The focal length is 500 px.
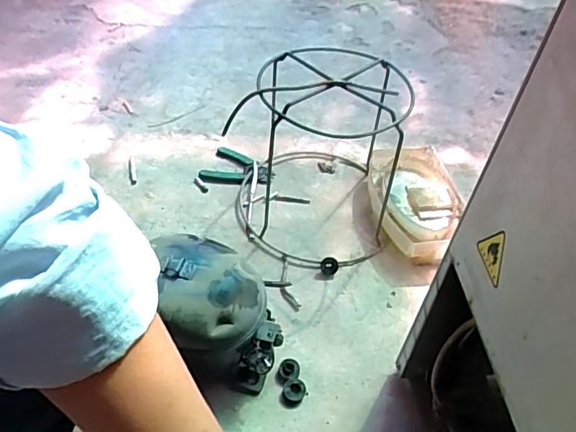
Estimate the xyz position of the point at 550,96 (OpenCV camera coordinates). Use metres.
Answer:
(0.169, -0.077, 0.324)

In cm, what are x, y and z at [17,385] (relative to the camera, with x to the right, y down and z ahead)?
(-13.9, 8.7, 25.8)

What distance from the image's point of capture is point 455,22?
56.56 inches

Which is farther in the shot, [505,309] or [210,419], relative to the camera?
[505,309]

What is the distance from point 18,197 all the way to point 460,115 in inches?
39.81

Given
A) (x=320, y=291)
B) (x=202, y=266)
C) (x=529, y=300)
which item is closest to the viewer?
(x=529, y=300)

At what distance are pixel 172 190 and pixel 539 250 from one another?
66.8cm

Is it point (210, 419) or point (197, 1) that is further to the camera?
point (197, 1)

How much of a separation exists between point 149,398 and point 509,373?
0.265 meters

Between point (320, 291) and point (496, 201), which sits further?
point (320, 291)

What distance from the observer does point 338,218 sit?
2.841ft

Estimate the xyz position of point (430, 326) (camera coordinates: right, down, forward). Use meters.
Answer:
(0.160, 0.124, 0.567)

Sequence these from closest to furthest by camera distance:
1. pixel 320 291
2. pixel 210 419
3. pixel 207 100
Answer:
pixel 210 419 → pixel 320 291 → pixel 207 100

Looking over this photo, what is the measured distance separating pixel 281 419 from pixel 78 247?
1.520ft

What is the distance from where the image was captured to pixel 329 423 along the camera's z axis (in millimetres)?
623

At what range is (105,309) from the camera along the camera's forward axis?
0.810 ft

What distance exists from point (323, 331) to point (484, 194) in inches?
14.52

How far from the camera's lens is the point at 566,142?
309 millimetres

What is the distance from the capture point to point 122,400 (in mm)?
257

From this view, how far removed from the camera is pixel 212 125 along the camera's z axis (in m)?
1.055

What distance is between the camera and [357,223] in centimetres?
85.3

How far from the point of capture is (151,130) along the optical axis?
1020 millimetres

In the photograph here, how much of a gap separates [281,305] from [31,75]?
828mm
